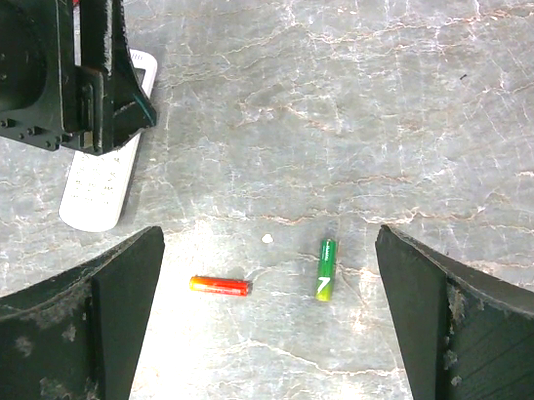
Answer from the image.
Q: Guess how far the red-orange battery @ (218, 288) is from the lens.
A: ~28.0 centimeters
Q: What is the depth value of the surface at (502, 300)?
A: ~7.8 centimeters
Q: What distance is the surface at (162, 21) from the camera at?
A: ~32.2 centimeters
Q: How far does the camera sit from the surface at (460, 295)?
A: ~8.6 centimeters
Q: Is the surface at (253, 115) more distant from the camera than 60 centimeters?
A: No
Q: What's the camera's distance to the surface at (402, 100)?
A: ~28.9 centimeters
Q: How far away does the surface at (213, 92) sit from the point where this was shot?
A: ~30.9 centimeters
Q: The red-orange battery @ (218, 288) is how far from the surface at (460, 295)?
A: ~21.3 centimeters
